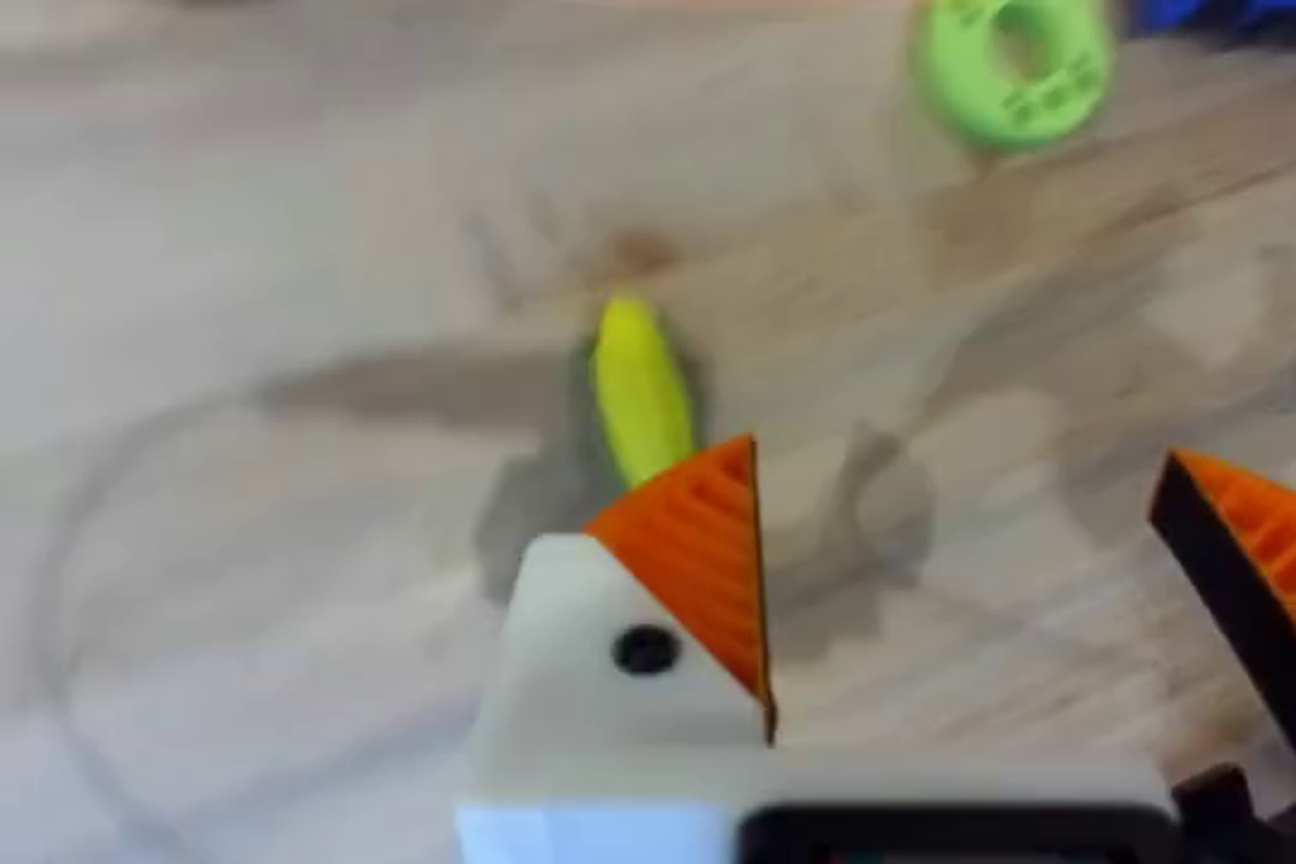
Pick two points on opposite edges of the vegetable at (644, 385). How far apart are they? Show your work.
Real size ≈ 3.4 cm
Endpoints: (597, 399), (682, 374)
Apparent size = √((682 - 597)² + (399 - 374)²) = 89 px
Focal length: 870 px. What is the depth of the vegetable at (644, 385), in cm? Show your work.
Depth = focal length · real size / apparent size = 870 · 3.4 / 89 = 33.2 cm
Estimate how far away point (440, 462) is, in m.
0.334
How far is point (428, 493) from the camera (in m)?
0.332
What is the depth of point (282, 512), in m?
0.318
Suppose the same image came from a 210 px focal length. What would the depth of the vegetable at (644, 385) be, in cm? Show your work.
Depth = focal length · real size / apparent size = 210 · 3.4 / 89 = 8.0 cm
